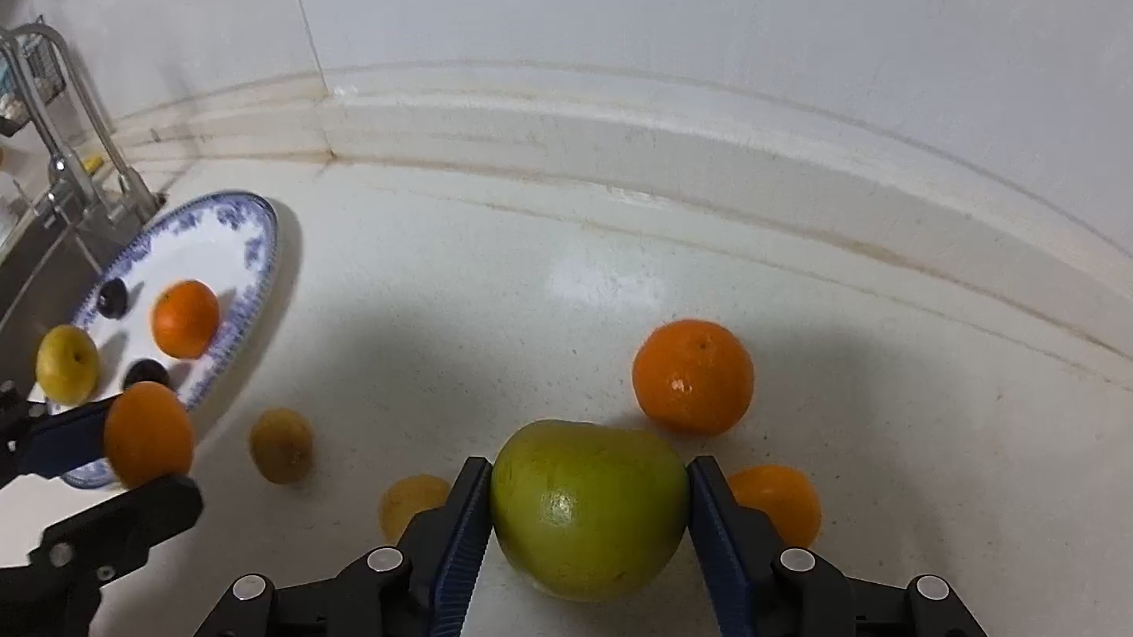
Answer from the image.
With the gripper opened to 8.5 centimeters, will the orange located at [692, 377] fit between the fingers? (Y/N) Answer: Y.
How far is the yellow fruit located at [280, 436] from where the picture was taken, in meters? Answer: 0.142 meters.
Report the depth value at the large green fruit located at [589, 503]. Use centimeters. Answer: 9.3 centimeters.
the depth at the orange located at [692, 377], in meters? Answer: 0.144 meters.
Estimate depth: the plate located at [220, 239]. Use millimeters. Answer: 235 millimeters.
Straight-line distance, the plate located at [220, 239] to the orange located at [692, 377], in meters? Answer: 0.290 meters.
